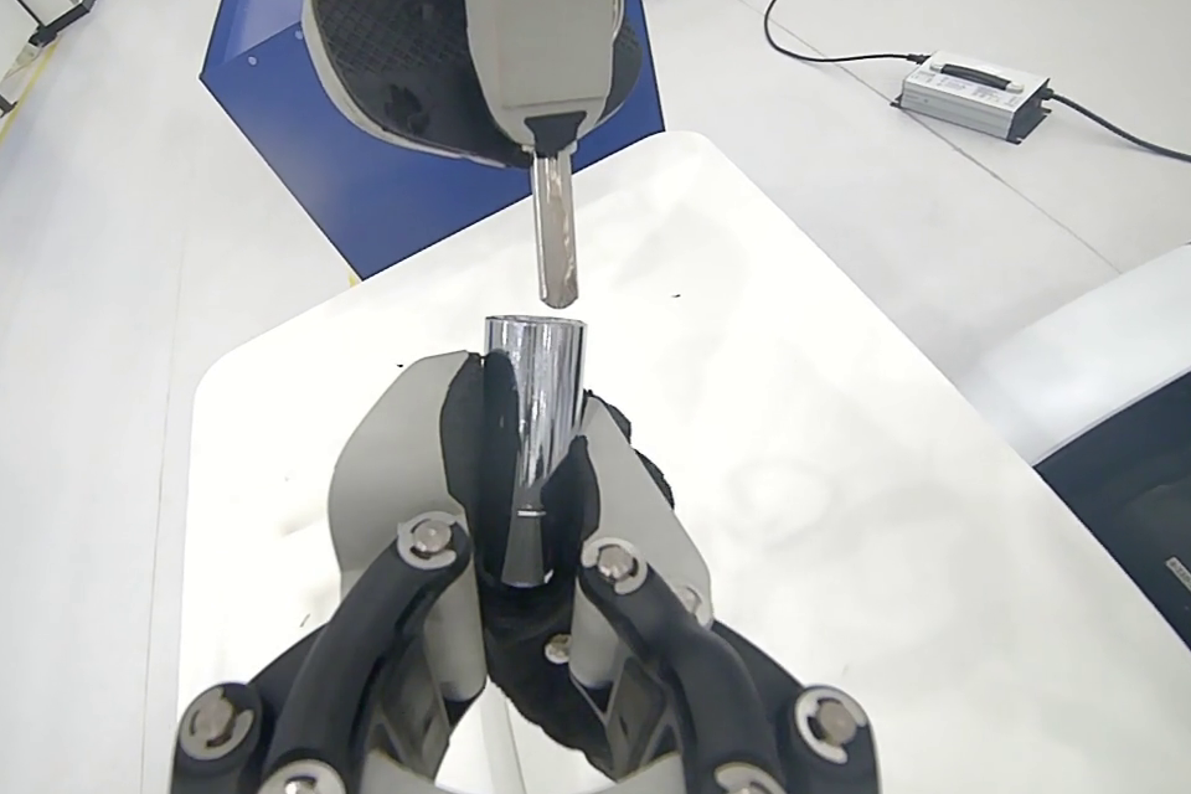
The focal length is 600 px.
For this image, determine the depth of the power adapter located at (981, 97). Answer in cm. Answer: 119.6 centimeters
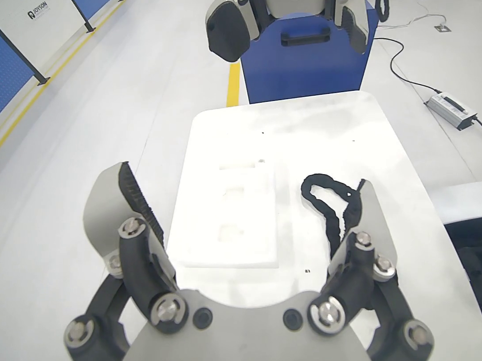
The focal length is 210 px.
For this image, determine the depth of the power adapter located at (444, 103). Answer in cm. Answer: 130.0 centimeters
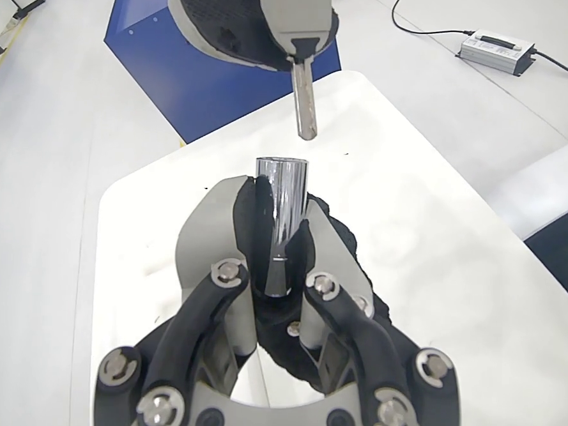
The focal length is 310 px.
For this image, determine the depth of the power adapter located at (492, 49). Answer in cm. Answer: 125.4 centimeters
